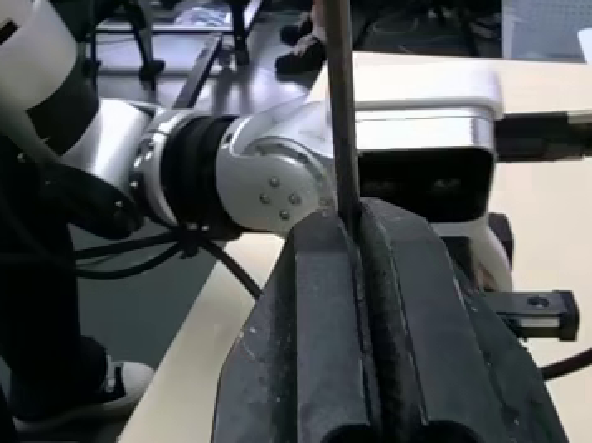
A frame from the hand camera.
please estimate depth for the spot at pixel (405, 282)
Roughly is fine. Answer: Its depth is about 7 centimeters.
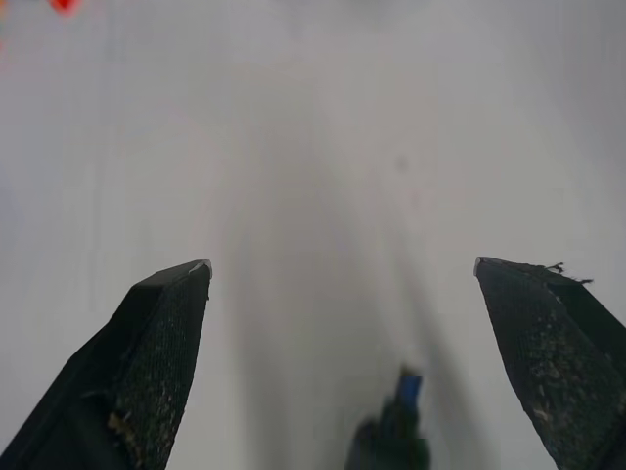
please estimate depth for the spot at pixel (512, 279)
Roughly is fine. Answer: Its depth is about 9 centimeters.
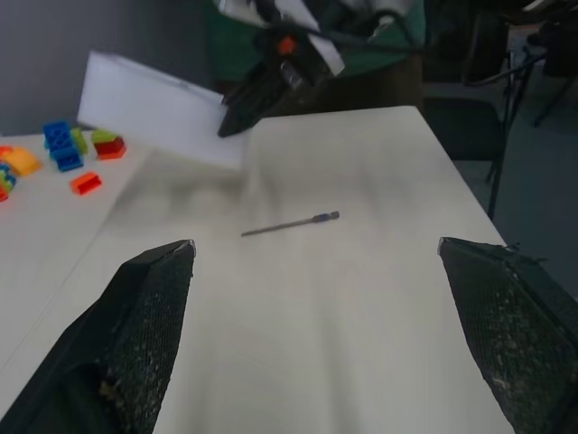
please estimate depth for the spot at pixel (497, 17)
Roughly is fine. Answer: Its depth is about 26 centimeters.
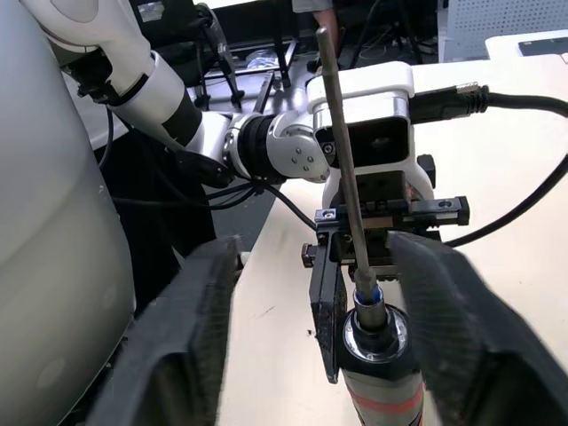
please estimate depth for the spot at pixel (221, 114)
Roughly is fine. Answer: Its depth is about 37 centimeters.
